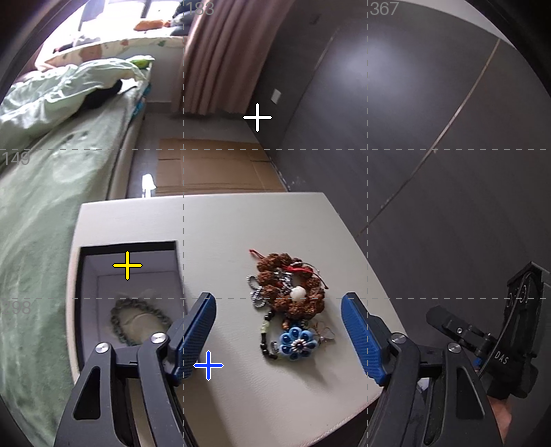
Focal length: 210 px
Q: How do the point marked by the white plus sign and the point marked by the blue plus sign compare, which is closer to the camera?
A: It looks like the point marked by the blue plus sign is nearer.
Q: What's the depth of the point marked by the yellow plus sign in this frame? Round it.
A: Approximately 7 in.
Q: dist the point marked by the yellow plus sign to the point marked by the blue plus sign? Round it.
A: Somewhere around 5 in.
